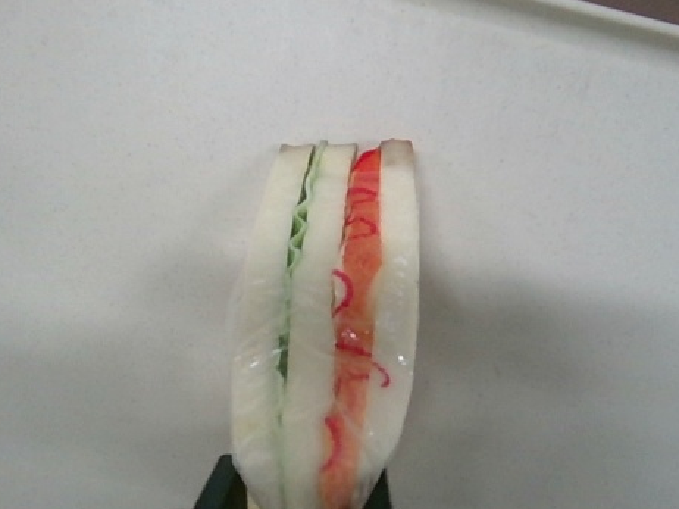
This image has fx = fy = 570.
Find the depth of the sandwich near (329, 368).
14.1 centimeters.
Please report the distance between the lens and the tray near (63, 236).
21.3 centimeters.
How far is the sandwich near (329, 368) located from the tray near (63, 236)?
12.8 centimeters.
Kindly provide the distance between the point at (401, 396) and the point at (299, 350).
2.8 centimeters.
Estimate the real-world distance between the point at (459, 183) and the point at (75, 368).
16.2 centimeters.
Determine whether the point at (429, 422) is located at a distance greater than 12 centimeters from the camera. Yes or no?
Yes.
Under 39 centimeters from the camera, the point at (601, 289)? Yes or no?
Yes.
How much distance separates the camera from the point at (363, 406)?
13.7 centimeters.
